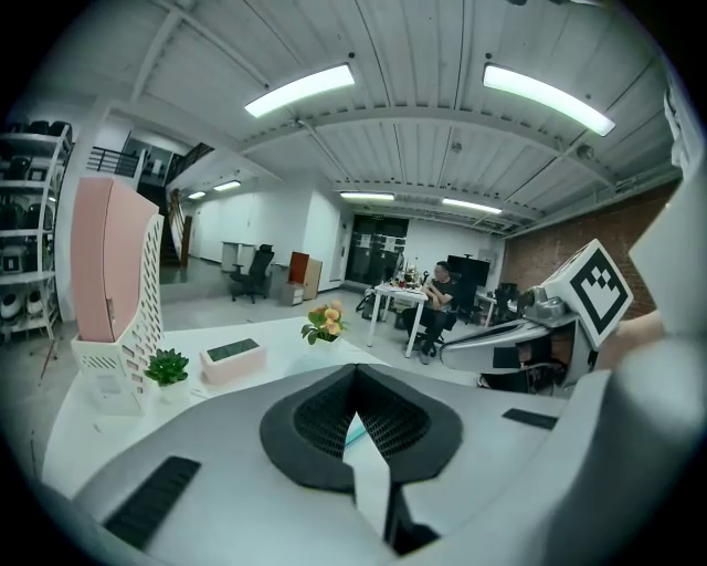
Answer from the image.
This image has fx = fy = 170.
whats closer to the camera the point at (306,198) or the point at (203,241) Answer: The point at (306,198).
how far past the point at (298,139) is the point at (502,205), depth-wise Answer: 50 centimetres.
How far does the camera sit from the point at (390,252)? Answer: 473 centimetres.
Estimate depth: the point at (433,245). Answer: 435 centimetres.
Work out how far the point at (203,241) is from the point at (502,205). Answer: 779 centimetres.
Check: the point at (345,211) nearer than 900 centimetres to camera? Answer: Yep.
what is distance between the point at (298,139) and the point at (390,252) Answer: 355 centimetres.
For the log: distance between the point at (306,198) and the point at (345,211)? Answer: 153 centimetres.
